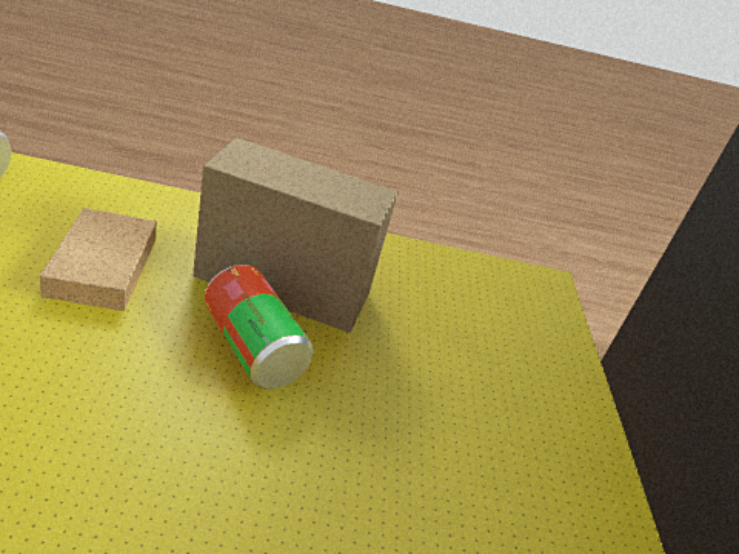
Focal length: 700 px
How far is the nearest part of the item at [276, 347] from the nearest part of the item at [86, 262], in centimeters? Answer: 7.8
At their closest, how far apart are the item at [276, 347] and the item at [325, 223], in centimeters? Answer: 1.2
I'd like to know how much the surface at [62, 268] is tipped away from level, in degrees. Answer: 0
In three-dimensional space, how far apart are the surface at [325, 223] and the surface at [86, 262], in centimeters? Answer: 25.3
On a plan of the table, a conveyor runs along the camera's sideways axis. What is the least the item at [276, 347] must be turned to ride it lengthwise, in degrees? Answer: 57
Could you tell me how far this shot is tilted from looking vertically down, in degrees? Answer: 55
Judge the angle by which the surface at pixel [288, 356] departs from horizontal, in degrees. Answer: 90
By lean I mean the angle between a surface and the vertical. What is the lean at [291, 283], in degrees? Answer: 0
